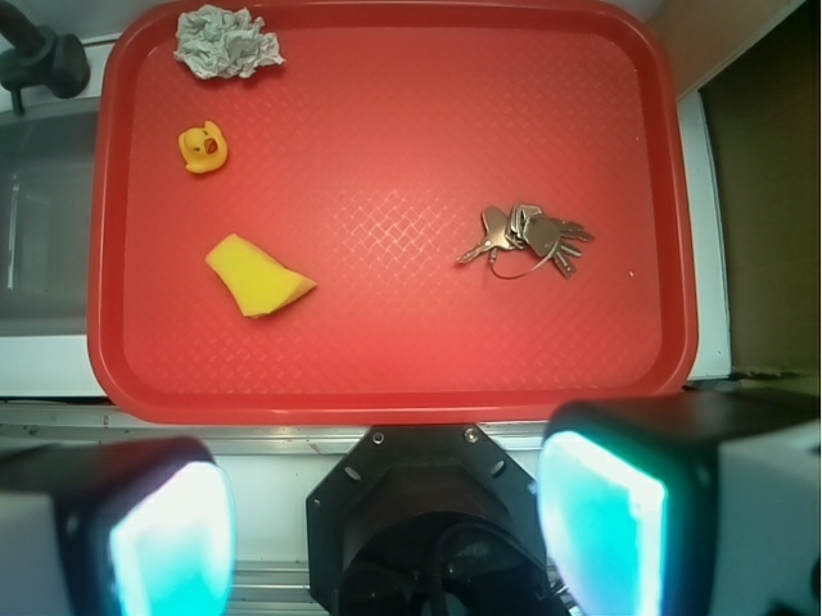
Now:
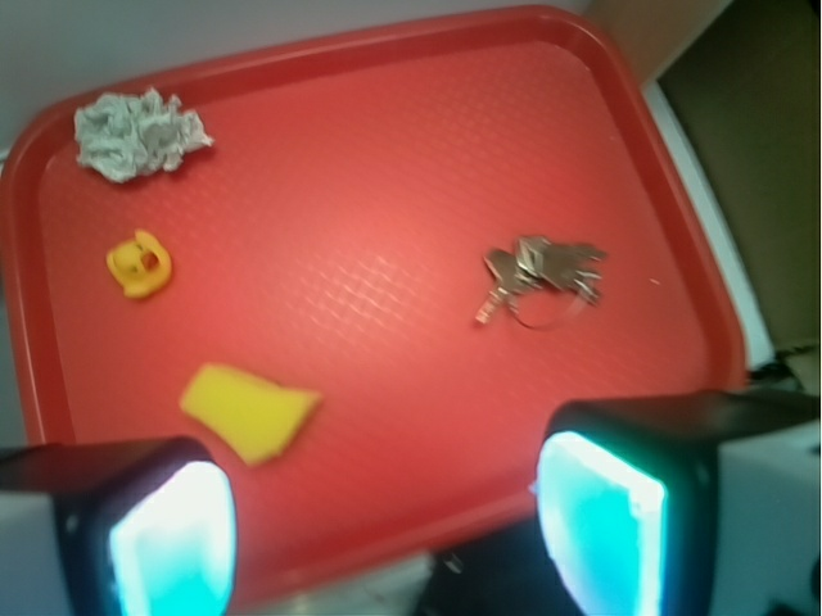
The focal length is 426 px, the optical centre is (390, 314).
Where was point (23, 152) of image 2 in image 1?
[134, 37]
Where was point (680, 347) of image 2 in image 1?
[635, 336]
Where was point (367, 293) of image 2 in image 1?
[375, 216]
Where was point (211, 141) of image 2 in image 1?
[281, 61]
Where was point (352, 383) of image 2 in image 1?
[342, 283]
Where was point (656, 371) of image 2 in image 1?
[606, 350]
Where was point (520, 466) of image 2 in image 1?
[459, 389]
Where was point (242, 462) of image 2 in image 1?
[240, 313]
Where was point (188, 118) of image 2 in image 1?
[267, 38]
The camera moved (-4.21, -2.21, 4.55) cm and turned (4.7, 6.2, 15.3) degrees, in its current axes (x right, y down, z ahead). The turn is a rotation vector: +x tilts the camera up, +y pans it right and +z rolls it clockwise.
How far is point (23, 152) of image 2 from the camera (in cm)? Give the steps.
Match in image 1: (134, 37)
Lens distortion: too large to triangulate
Depth by eye ~ 22.9 cm
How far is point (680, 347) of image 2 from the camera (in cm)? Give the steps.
Match in image 1: (635, 336)
Lens distortion: too large to triangulate
Depth by eye ~ 25.5 cm
